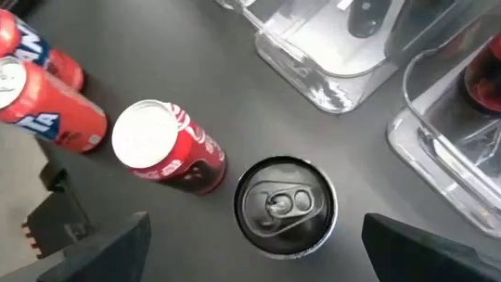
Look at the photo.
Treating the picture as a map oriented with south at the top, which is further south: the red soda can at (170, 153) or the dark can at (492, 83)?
The dark can
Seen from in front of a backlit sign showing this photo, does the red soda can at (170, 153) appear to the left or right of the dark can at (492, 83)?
Left
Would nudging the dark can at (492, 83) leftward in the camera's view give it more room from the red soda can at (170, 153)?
No
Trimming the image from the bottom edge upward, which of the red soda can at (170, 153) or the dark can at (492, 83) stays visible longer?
The dark can
